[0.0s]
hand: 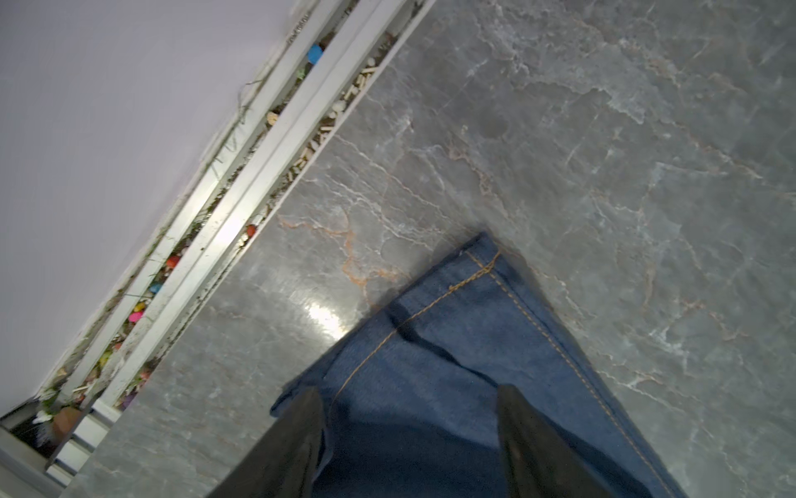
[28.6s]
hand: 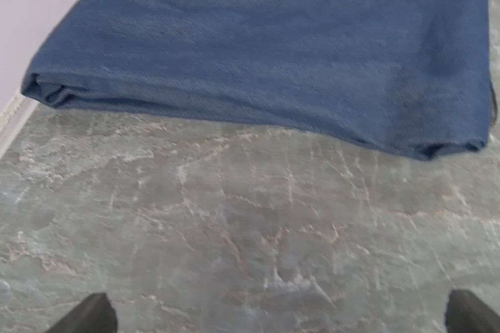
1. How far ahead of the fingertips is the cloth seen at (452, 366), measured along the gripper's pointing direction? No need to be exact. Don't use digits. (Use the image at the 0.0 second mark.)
fifty-two millimetres
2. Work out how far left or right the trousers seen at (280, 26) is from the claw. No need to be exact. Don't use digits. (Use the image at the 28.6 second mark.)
right: ten millimetres
